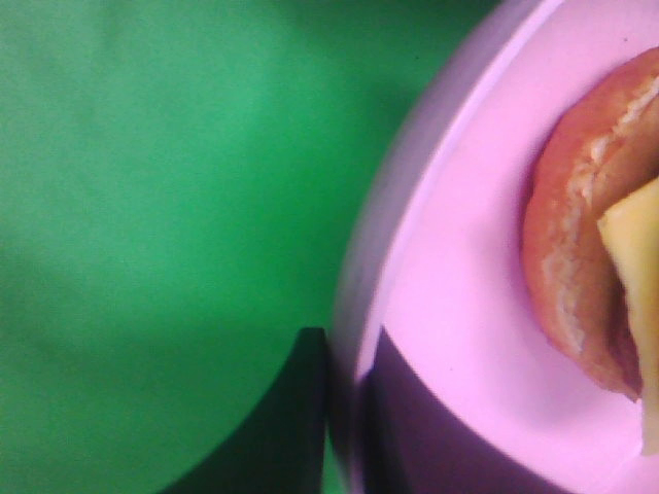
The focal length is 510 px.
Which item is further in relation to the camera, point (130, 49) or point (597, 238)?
point (130, 49)

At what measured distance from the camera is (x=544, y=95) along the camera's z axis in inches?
4.88

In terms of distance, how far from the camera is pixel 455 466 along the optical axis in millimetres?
63

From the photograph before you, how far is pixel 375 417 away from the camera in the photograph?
83 millimetres

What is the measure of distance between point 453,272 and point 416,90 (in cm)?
15.1

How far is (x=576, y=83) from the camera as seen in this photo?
12.7 centimetres

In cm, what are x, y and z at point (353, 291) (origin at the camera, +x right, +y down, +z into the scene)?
(0.4, 1.2, 9.7)

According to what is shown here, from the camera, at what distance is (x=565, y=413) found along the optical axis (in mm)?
160

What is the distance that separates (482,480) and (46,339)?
0.172m

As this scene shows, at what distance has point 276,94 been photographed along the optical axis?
219 mm

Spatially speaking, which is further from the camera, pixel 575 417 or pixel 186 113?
pixel 186 113

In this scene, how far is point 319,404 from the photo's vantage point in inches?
3.39

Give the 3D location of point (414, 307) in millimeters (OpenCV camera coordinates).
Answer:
(20, 19, 125)

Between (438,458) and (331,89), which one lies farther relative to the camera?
(331,89)

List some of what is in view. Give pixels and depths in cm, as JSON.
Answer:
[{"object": "plate", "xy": [453, 309], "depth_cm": 13.3}]

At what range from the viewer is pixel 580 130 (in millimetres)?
128

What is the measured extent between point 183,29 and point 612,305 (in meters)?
0.170

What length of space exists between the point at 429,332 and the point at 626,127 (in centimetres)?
6.8
